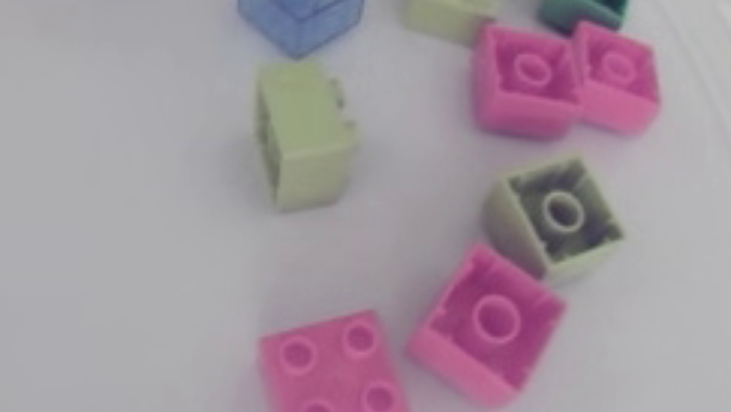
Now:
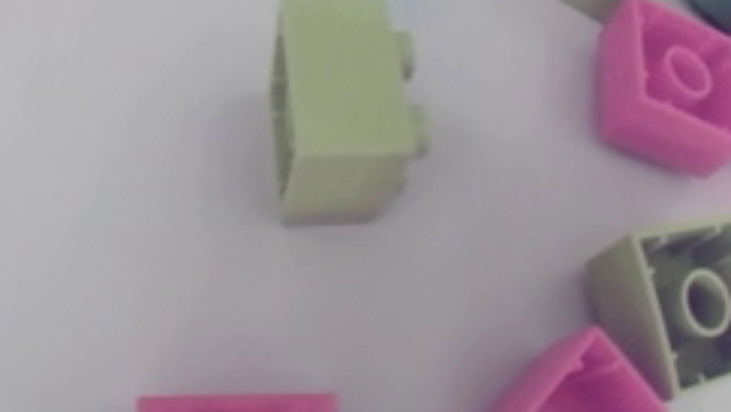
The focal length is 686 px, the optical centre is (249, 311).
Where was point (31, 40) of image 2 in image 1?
[87, 118]
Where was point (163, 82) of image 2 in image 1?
[184, 136]
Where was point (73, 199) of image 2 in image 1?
[138, 216]
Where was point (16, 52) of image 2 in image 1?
[78, 127]
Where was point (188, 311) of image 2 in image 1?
[226, 273]
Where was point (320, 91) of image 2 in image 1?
[289, 121]
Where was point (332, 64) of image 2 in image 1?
[294, 105]
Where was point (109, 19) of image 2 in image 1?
[139, 99]
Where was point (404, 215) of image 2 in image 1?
[354, 196]
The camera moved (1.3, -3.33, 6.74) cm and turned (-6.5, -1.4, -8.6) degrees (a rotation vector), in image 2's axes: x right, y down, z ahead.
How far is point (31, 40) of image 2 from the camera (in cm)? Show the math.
Match in image 1: (87, 118)
Lens distortion: too large to triangulate
Depth by eye ≈ 14.0 cm
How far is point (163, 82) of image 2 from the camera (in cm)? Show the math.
Match in image 1: (184, 136)
Lens distortion: too large to triangulate
Depth by eye ≈ 13.9 cm
